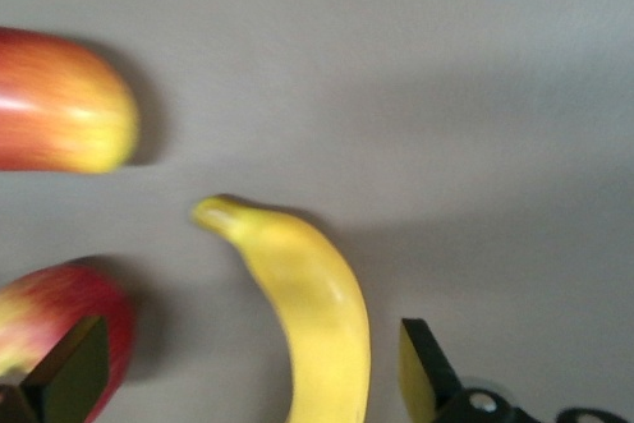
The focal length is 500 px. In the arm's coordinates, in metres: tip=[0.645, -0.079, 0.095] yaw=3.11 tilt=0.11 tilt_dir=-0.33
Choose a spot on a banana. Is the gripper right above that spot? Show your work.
Banana: pixel (309, 285)
Spot straight below the gripper: (274, 292)
Gap right in the image ≈ 0.016 m
Gap up in the image ≈ 0.004 m
Image right, in the arm's axes = (cos(yaw), sin(yaw)) = (cos(3.11), sin(3.11)) = (-1.000, 0.032)
Image up, in the arm's axes = (-sin(yaw), cos(yaw)) = (-0.032, -1.000)
Move = gap right * image right + gap up * image up = 0.016 * (-1.000, 0.032) + 0.004 * (-0.032, -1.000) = (-0.016, -0.003) m
Target = tip + move = (0.645, -0.079) + (-0.016, -0.003) = (0.629, -0.082) m
Distance to move = sqrt((-0.016)^2 + (-0.003)^2) = 0.016 m
Lined up (within 0.02 m)? 0.016 < 0.02, so yes
